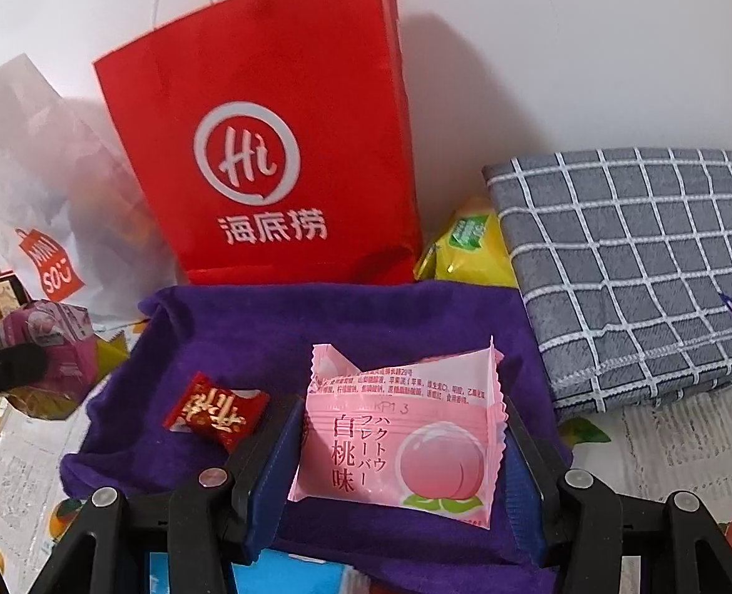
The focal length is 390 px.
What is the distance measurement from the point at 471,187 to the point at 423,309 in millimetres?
151

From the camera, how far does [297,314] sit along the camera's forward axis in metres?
0.33

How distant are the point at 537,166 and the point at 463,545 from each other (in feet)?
1.00

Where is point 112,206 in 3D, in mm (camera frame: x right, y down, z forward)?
(-247, -88, 309)

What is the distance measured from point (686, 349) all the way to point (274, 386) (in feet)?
1.05

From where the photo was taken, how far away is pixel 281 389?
29.1 cm

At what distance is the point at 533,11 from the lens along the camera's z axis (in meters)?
0.25

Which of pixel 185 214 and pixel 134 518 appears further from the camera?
pixel 185 214

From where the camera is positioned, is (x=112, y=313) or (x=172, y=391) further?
(x=112, y=313)

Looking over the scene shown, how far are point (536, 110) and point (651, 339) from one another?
231mm

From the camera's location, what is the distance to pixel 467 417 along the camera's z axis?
0.311ft

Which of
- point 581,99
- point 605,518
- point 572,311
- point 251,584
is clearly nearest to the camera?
point 605,518

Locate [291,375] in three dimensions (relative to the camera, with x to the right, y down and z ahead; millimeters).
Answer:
(-59, 62, 299)

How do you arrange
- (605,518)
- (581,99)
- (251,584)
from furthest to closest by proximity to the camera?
(581,99) → (251,584) → (605,518)

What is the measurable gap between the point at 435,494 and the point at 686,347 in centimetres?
25.1

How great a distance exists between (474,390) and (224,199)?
258 mm

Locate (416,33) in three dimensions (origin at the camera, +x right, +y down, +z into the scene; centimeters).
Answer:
(3.9, -23.4, 28.2)

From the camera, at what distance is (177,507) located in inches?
2.56

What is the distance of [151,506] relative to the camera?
6.9 centimetres

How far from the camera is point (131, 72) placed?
21.1 cm

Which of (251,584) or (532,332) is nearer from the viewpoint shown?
(251,584)

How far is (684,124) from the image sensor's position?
0.27m

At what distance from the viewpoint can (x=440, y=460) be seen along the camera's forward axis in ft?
0.30
